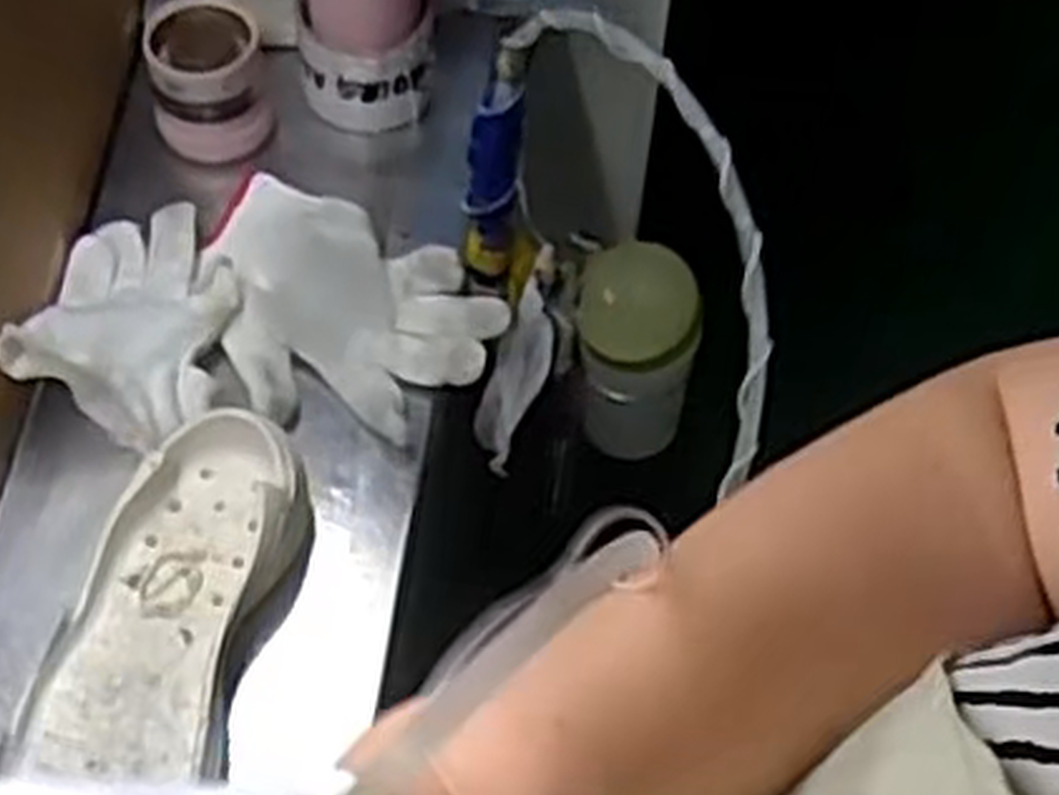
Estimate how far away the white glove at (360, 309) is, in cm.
80.5
